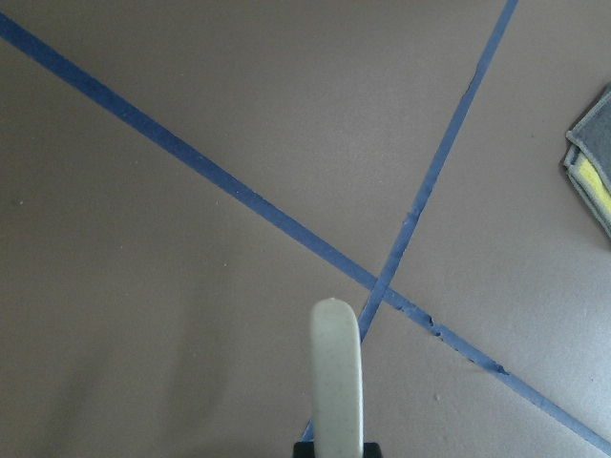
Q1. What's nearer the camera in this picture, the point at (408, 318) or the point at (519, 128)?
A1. Looking at the point at (408, 318) and the point at (519, 128), what sits nearer the lens is the point at (408, 318).

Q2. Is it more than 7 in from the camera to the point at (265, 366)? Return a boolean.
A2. True

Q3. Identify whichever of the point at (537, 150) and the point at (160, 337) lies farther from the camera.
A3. Looking at the point at (537, 150) and the point at (160, 337), the one further back is the point at (537, 150).

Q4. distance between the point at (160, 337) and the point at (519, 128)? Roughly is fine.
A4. The distance from the point at (160, 337) to the point at (519, 128) is 12 in.

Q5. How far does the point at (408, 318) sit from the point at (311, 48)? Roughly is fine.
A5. A straight line from the point at (311, 48) to the point at (408, 318) would be 7 in long.

